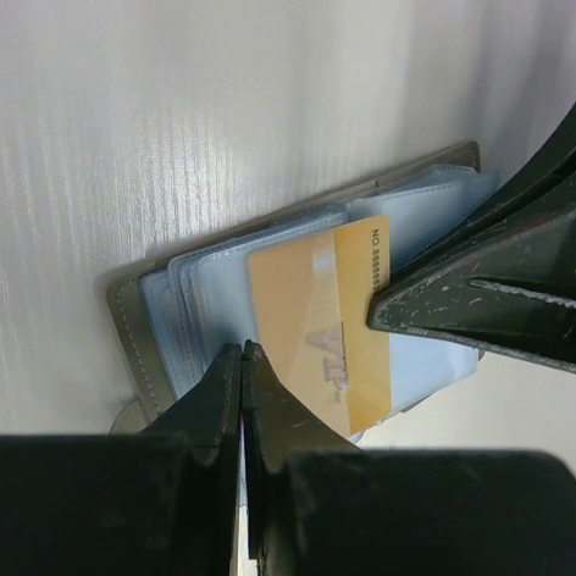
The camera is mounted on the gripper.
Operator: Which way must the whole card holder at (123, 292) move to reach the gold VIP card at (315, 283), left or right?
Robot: Right.
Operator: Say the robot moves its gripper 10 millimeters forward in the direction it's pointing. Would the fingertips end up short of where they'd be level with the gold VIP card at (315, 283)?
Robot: Yes.
